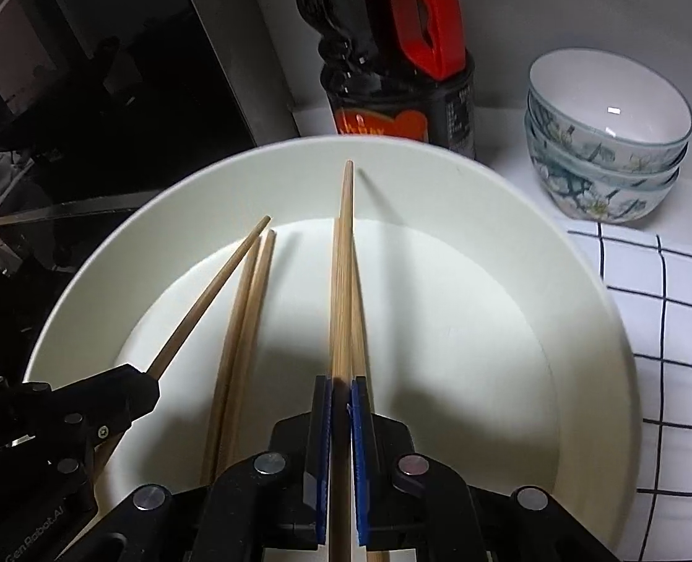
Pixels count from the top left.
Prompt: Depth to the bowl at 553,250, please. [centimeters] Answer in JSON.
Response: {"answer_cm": 14.2}

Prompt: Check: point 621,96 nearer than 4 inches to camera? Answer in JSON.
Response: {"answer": false}

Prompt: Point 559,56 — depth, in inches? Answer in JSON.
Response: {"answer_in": 7.9}

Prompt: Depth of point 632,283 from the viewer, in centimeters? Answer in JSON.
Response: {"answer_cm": 18.8}

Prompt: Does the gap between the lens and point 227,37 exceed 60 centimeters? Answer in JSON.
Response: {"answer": false}

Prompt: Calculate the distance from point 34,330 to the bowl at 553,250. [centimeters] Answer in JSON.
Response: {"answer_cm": 36.6}

